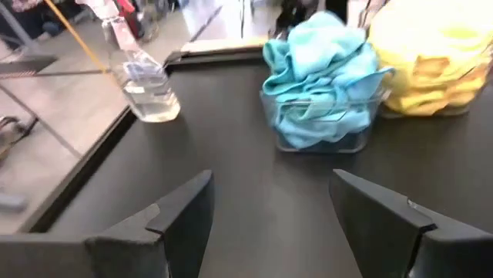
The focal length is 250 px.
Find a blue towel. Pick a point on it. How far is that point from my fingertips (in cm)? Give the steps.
Where the fingertips would meet: pixel (271, 185), depth ≈ 11.0 cm
Blue towel: pixel (322, 83), depth ≈ 35.2 cm
Ahead = object depth - fingertip depth = 35.2 - 11.0 = 24.2 cm
Right of the fingertips ≈ 9.4 cm
Down from the fingertips ≈ -10.1 cm
Distance = √(ahead² + right² + down²) = √(24.2² + 9.4² + (-10.1)²) = 27.9 cm
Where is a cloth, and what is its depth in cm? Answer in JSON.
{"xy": [434, 45], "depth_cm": 36.9}
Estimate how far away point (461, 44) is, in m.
0.358
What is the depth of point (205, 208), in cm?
9.3
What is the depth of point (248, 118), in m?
0.506
